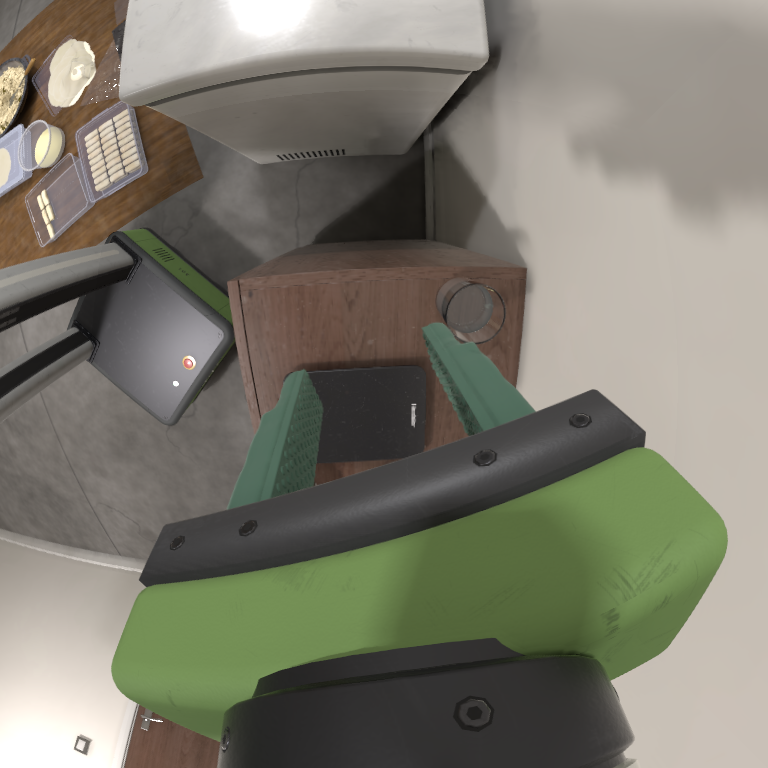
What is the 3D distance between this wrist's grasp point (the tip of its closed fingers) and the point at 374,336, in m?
0.37

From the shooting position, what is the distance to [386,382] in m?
0.57

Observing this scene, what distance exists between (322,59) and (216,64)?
14.0 cm

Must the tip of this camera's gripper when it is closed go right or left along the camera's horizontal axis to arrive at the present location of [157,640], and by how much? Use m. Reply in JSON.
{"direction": "left", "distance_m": 0.034}

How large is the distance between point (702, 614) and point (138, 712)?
2.10 m

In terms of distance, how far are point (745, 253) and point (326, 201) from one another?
122.5 cm

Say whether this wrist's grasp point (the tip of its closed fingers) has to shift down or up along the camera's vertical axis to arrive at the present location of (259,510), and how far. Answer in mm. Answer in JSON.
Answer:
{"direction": "down", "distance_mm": 35}

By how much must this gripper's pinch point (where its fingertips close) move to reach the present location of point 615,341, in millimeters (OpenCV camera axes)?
(245, -36, 147)

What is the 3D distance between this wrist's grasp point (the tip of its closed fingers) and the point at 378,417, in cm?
40.9

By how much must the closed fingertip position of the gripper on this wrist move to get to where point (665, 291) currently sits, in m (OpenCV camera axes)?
(0.247, -0.072, 0.064)

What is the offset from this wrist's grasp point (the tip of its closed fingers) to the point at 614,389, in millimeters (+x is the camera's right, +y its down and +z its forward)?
(247, 13, 154)

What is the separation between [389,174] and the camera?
1141 mm

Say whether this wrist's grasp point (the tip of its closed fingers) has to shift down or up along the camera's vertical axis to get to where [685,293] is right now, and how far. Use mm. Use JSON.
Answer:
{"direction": "up", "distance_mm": 65}

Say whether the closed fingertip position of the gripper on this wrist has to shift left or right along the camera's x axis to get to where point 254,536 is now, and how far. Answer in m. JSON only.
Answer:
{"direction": "left", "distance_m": 0.019}

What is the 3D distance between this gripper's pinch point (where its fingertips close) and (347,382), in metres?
0.38

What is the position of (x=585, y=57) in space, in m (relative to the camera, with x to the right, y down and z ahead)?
(0.224, -0.362, 0.258)

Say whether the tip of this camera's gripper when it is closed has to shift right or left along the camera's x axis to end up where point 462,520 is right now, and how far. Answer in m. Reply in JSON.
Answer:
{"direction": "right", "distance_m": 0.019}

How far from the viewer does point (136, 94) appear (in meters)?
0.33

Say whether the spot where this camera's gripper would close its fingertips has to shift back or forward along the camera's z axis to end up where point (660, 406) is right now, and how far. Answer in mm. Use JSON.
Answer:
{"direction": "forward", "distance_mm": 83}

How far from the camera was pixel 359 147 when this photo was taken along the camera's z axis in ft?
3.10
